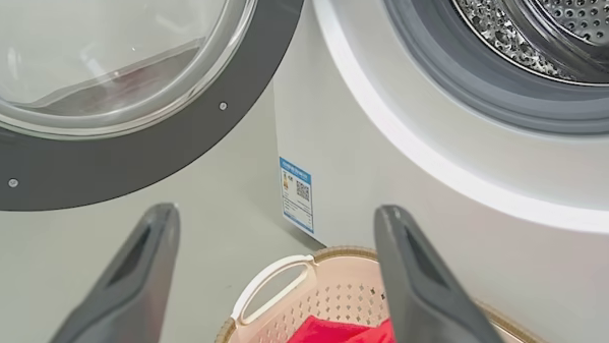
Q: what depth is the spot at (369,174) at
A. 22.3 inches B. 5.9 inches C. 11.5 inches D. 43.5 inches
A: A.
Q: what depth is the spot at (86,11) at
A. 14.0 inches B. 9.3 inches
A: A.
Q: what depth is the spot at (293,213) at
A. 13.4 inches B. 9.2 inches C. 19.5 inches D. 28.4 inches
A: D.
